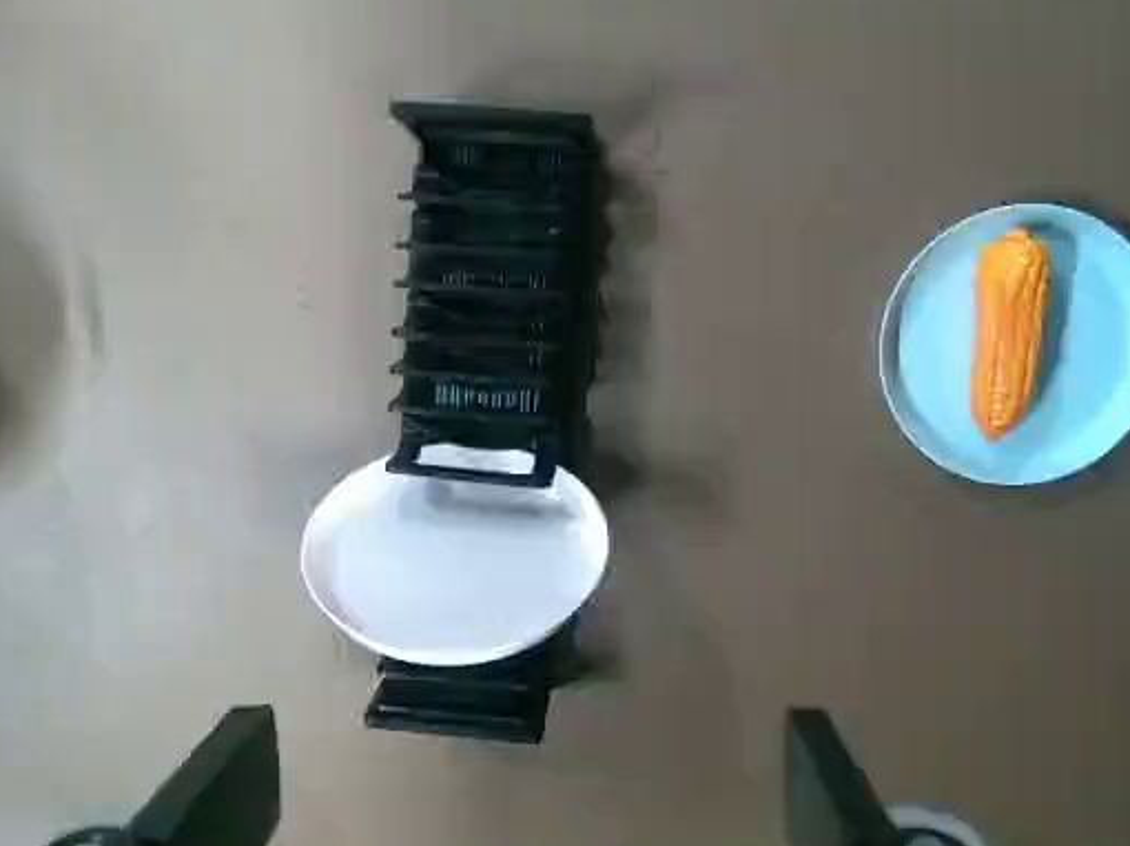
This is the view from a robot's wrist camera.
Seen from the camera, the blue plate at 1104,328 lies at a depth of 568 millimeters.
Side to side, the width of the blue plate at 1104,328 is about 187 millimeters.
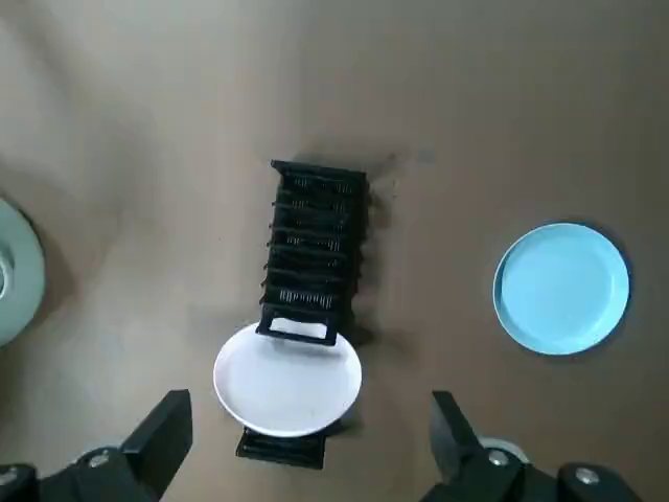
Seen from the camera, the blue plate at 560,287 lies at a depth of 569 millimeters.
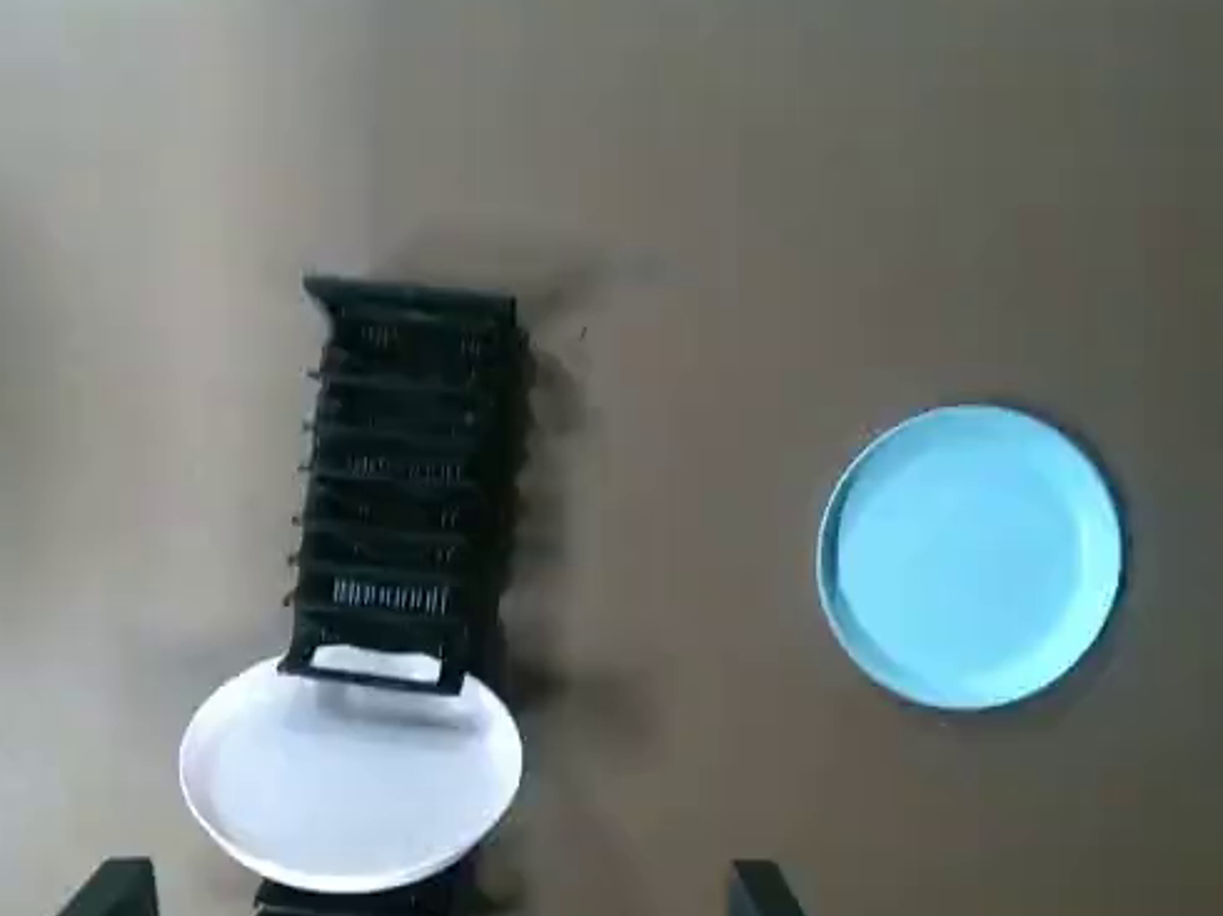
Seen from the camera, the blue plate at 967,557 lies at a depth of 601 millimeters.
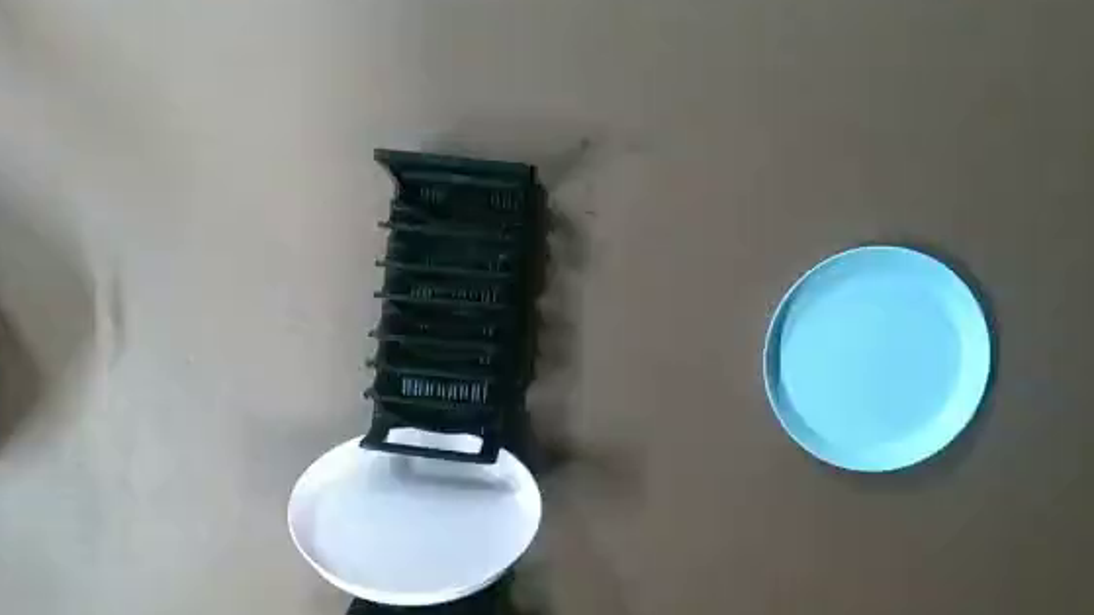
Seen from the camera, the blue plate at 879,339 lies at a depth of 628 millimeters.
